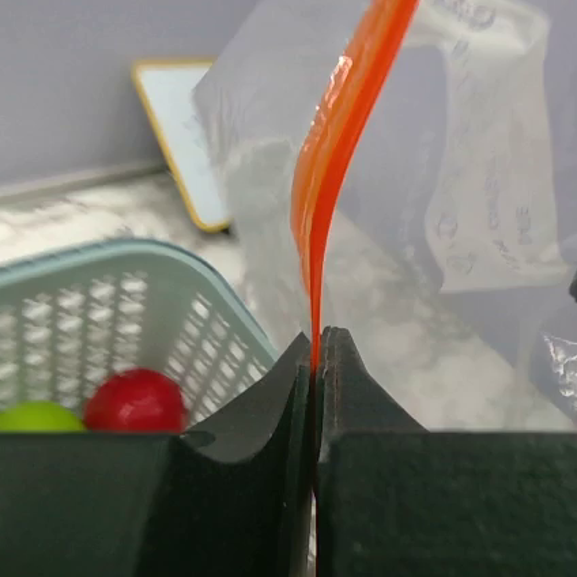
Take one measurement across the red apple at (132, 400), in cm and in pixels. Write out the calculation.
Actual size: about 6.7 cm
Endpoints: (89, 400), (183, 400)
Apparent size = 183 - 89 = 94 px
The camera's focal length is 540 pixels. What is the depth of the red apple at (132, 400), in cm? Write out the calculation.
Distance = focal length * actual size / apparent size = 540 * 6.7 / 94 = 38.5 cm
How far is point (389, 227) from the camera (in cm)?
82.7
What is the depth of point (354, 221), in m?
0.829
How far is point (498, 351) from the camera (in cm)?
74.9
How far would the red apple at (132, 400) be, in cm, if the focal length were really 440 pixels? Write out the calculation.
Distance = focal length * actual size / apparent size = 440 * 6.7 / 94 = 31.4 cm
